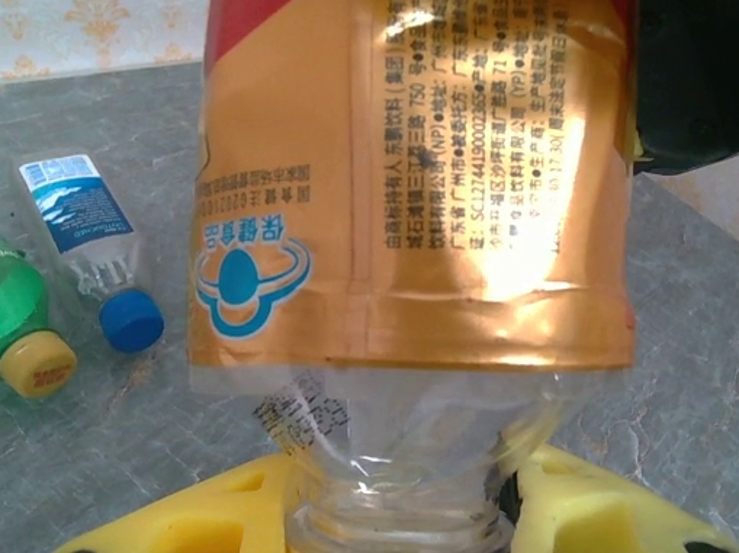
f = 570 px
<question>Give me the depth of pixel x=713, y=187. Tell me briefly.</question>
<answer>Estimated at 25.0 inches.</answer>
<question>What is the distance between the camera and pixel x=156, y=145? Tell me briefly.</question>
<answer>Looks like 19.4 inches.</answer>
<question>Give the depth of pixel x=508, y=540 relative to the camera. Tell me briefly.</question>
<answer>The depth is 2.6 inches.</answer>
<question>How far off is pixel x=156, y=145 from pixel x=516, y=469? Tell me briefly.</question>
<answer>Just about 19.0 inches.</answer>
